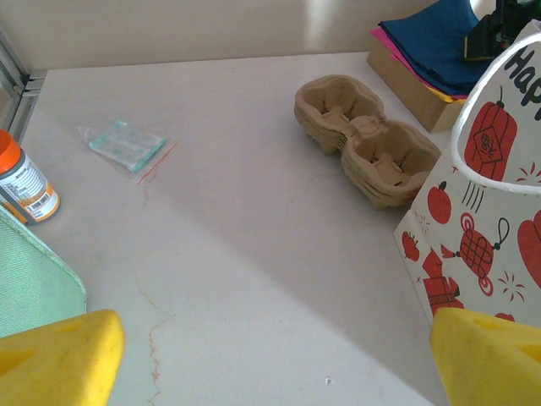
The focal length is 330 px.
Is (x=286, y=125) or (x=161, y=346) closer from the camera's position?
(x=161, y=346)

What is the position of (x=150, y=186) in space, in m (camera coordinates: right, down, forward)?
(-0.158, -0.021, 0.437)

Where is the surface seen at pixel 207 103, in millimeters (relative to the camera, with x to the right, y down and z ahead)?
(-102, -159, 535)

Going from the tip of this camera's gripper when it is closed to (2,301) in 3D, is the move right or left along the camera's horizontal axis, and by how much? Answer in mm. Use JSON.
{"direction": "left", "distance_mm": 175}

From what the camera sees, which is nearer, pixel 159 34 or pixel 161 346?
pixel 161 346

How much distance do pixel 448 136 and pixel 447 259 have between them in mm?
288

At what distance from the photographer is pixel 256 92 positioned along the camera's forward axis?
55.5 cm

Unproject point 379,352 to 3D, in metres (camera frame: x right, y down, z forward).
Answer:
(0.109, 0.150, 0.332)

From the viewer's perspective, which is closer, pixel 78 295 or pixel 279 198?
pixel 78 295

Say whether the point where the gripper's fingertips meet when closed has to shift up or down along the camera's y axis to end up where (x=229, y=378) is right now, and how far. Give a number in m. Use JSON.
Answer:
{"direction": "down", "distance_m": 0.132}

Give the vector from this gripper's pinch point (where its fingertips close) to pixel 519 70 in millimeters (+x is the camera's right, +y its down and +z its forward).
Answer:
(149, -115, 106)

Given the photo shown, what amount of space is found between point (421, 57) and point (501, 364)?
552 millimetres

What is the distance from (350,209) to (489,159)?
0.207 meters

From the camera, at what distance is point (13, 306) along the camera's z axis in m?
0.222

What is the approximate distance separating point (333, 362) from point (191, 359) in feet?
0.456

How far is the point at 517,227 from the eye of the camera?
21.7 centimetres

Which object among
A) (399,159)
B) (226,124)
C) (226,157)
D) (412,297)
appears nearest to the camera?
(412,297)

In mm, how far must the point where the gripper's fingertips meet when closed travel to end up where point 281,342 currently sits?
263

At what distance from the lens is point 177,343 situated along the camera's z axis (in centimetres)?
32.9

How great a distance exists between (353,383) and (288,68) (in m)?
0.503

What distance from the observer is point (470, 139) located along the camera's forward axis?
9.86 inches

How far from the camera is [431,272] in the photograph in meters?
0.333

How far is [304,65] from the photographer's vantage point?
1.982 ft

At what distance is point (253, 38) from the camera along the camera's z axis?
615 mm

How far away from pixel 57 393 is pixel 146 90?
1.823ft

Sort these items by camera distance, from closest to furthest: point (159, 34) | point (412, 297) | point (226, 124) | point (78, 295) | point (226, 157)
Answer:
point (78, 295) → point (412, 297) → point (226, 157) → point (226, 124) → point (159, 34)

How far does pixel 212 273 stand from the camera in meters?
0.373
